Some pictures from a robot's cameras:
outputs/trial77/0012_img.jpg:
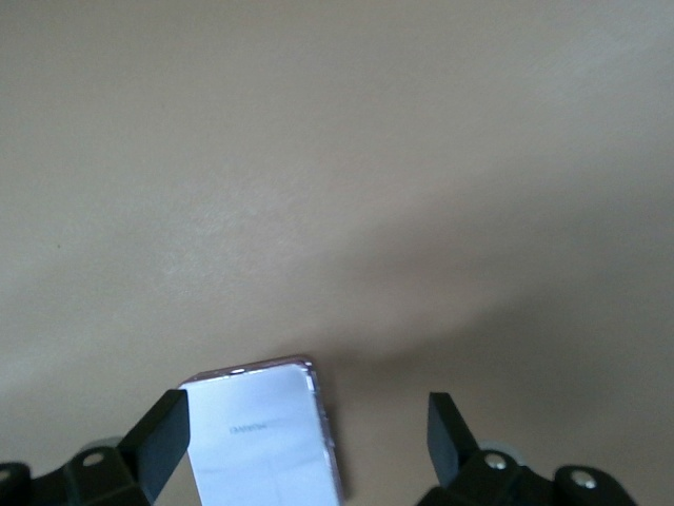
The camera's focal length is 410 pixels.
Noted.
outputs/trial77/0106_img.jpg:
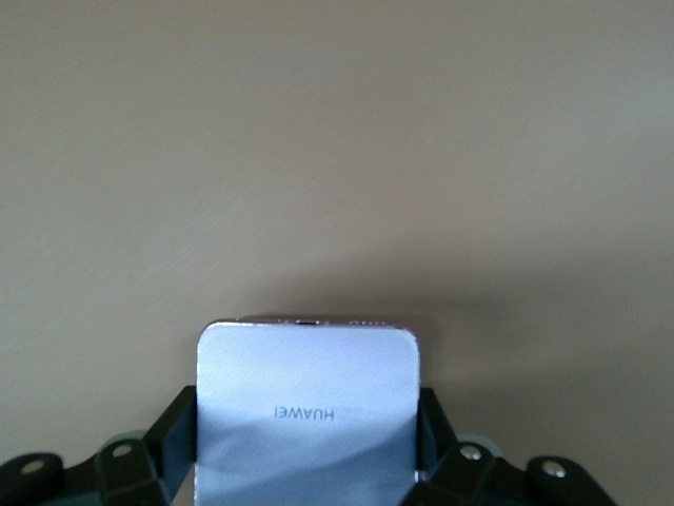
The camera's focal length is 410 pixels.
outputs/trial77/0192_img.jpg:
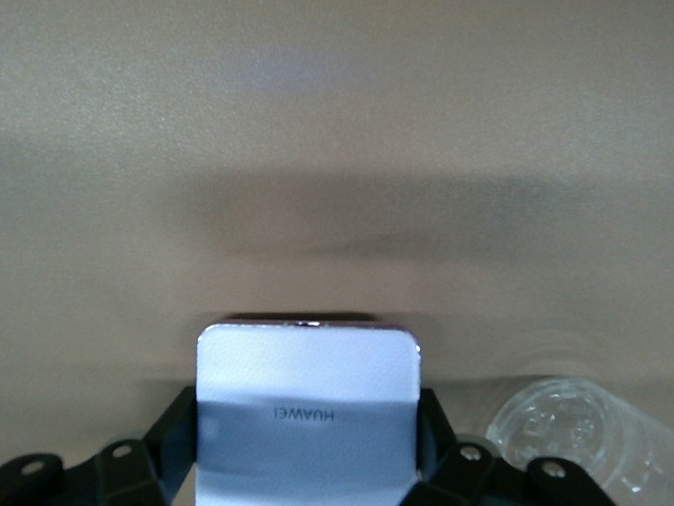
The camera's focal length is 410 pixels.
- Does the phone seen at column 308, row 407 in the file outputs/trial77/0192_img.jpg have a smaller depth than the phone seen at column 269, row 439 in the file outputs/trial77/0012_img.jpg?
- yes
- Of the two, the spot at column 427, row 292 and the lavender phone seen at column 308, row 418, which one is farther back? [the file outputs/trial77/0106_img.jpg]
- the spot at column 427, row 292
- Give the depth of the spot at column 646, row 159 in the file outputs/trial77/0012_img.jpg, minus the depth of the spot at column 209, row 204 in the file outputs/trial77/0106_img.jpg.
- 4.4 centimeters
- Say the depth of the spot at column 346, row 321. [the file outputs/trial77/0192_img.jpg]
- 14.2 centimeters
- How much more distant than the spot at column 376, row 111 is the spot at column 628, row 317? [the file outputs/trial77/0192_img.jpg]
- 2.7 centimeters
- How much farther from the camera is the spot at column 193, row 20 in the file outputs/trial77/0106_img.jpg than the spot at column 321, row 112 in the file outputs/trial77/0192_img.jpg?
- 3.1 centimeters
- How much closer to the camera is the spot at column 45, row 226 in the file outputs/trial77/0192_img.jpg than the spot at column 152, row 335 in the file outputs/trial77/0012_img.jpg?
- 9.2 centimeters
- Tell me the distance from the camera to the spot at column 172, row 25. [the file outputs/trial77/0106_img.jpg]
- 16.8 centimeters
